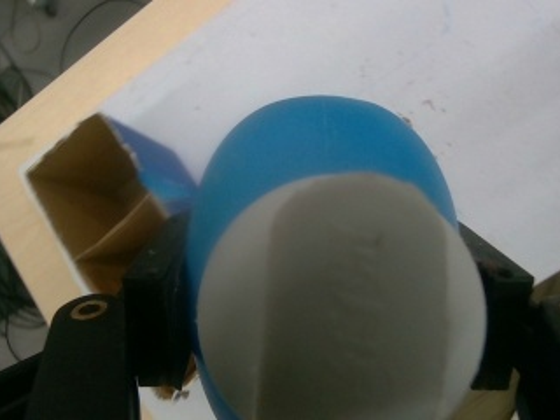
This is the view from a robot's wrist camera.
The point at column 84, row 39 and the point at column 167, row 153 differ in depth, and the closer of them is the point at column 167, row 153.
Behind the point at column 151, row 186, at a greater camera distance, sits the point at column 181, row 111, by 157 mm.
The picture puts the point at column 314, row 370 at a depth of 58 mm.
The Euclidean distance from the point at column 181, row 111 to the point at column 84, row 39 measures 967 mm.
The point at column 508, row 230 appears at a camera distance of 444 mm.
